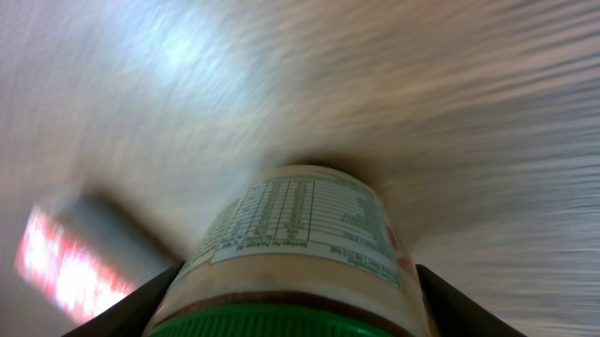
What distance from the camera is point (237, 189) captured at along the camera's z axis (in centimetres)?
12.7

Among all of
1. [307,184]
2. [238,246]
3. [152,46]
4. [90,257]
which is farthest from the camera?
[90,257]

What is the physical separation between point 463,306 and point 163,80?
0.119 metres

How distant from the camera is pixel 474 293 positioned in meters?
0.115

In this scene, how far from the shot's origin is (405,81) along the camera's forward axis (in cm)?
9.2

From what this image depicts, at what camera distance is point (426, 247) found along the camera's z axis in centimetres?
11.3

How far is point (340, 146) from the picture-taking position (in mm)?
106

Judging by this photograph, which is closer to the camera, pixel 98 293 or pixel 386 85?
pixel 386 85

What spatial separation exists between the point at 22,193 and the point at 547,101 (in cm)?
24.5

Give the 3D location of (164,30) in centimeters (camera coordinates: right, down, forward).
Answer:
(-4.7, -4.8, 10.7)

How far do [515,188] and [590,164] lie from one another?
0.063 ft

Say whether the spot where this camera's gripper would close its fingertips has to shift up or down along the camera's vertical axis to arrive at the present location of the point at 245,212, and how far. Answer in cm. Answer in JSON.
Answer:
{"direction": "up", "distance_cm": 2.3}

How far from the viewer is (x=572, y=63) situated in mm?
79

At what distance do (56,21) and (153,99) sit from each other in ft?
0.157

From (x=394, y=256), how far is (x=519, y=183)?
0.171 ft

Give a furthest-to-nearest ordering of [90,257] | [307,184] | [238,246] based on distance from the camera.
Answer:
[90,257]
[307,184]
[238,246]

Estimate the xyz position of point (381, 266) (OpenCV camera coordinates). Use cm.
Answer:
(1.8, 2.2, 6.6)

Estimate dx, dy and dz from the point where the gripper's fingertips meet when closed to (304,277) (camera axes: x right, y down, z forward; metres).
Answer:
(0.002, -0.014, -0.038)

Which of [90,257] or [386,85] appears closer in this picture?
[386,85]

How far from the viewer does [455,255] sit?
111 millimetres

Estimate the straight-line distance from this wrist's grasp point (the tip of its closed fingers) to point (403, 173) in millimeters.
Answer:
50

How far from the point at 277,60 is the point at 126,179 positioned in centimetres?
9.5

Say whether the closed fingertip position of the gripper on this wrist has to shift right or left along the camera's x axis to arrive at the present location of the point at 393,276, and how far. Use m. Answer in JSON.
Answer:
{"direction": "right", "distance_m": 0.021}

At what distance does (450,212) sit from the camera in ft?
0.343

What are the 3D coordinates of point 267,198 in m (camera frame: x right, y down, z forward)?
(-0.008, 0.009, 0.085)

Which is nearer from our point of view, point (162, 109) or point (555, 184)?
point (555, 184)

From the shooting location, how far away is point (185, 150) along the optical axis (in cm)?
12.6
